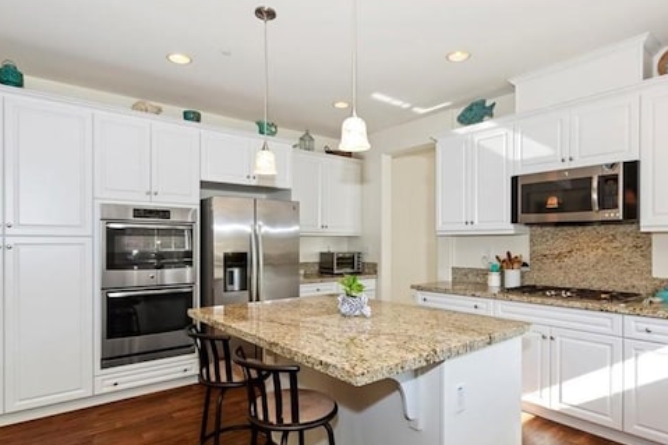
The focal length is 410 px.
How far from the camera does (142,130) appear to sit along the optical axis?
11.8ft

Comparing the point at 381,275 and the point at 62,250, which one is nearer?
the point at 62,250

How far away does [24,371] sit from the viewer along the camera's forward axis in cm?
304

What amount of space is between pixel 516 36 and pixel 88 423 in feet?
13.2

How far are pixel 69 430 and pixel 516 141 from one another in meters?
3.95

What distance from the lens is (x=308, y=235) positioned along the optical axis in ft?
16.0

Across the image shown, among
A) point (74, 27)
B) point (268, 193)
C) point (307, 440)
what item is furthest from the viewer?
point (268, 193)

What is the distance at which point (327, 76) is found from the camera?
344 centimetres

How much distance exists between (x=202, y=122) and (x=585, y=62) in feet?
11.6

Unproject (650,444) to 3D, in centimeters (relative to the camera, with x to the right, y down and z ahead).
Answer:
(192, 135, 236)

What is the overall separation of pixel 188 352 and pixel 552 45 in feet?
12.4

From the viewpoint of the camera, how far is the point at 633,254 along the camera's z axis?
2898mm

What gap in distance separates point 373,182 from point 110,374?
11.1ft

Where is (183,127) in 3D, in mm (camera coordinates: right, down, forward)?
(-1334, -839, 3818)

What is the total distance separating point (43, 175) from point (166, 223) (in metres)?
0.90

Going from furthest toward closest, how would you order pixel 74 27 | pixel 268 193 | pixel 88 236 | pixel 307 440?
pixel 268 193
pixel 88 236
pixel 74 27
pixel 307 440

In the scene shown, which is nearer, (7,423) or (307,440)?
(307,440)

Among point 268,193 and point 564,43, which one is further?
point 268,193

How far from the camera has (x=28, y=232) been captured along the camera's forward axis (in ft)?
10.1

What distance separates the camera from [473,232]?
3.62 m

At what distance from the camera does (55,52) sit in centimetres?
310

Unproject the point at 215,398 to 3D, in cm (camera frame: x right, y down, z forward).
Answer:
(-100, 150, 352)

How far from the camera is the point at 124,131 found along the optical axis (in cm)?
350
